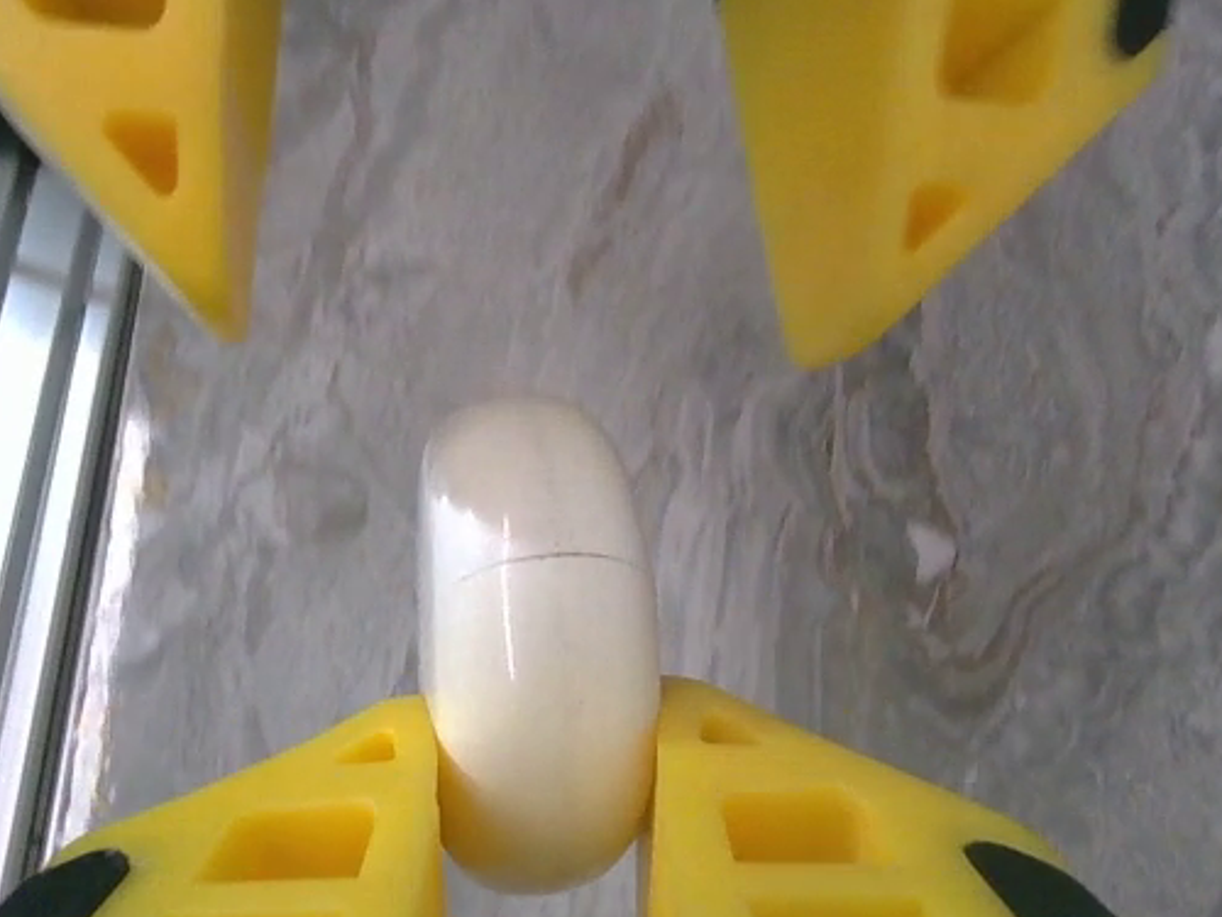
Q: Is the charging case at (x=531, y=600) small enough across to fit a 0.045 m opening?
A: yes
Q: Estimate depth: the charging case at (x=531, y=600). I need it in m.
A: 0.078 m
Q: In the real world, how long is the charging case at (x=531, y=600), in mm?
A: 44 mm
